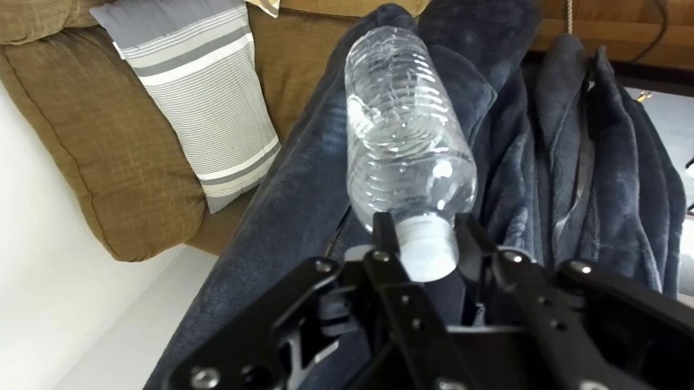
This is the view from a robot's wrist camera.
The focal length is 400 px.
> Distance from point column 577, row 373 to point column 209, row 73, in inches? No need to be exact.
42 inches
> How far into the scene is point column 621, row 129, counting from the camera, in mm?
550 millimetres
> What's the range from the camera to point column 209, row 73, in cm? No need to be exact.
101 centimetres
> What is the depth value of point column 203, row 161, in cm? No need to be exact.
115 centimetres
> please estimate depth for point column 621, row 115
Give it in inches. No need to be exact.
22 inches
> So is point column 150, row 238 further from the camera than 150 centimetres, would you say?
no
